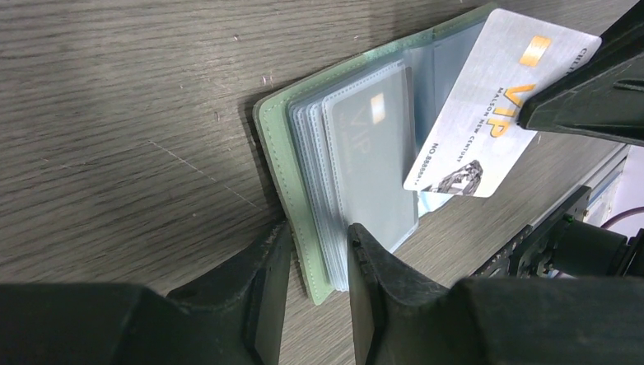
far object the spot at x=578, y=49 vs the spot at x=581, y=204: The spot at x=581, y=204
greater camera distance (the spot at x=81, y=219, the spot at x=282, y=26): The spot at x=282, y=26
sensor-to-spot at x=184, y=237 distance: 123 millimeters
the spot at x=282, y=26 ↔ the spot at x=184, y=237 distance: 81 millimeters
